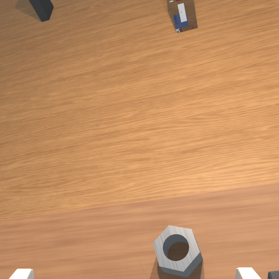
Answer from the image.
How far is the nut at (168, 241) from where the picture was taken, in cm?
29.1 cm or so.
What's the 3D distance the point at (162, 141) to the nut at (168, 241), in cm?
Straight line: 111.1 cm.
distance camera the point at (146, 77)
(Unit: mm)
It's roughly 1711 mm from the lens.
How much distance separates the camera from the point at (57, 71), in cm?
The point at (57, 71) sits about 201.6 cm away.
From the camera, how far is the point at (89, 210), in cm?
Roughly 35.2 cm.
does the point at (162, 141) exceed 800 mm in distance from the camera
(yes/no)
yes
